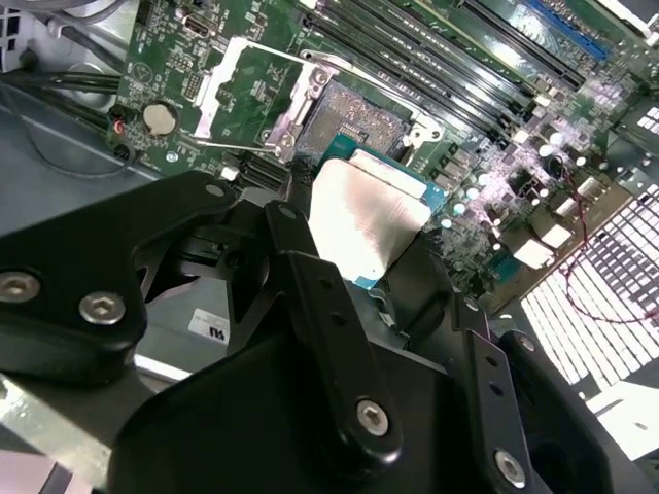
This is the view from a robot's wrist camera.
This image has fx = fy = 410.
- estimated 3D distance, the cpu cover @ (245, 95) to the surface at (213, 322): 141 mm.
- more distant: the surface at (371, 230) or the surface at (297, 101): The surface at (297, 101).
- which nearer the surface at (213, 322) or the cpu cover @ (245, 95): The surface at (213, 322).
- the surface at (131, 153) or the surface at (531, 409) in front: The surface at (531, 409).
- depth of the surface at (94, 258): 68 mm.
